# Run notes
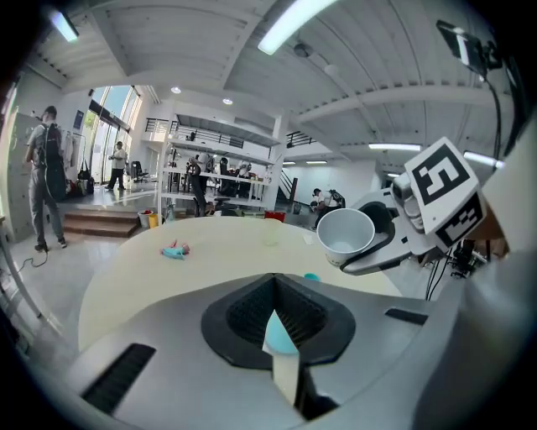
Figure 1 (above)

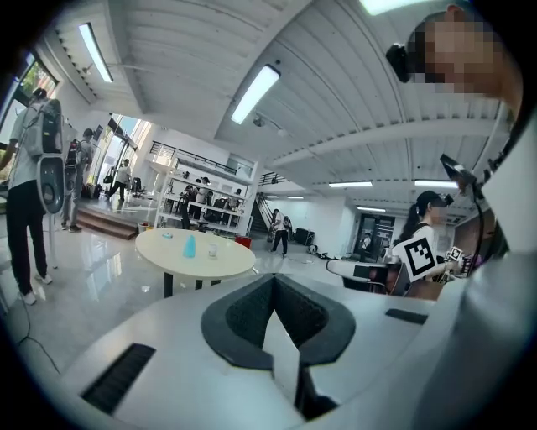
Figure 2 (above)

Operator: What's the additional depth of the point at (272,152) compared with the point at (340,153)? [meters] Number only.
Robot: 0.87
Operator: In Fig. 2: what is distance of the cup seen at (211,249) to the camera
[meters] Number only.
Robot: 0.82
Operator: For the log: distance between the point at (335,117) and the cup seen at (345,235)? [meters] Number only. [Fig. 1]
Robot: 3.40
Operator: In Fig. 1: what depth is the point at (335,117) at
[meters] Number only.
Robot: 2.32
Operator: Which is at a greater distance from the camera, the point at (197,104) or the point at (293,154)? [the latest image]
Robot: point at (293,154)
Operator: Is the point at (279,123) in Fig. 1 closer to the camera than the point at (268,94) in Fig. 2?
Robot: no
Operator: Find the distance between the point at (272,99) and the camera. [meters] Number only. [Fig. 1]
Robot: 2.20
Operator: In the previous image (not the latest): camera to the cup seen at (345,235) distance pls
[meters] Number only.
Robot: 0.19
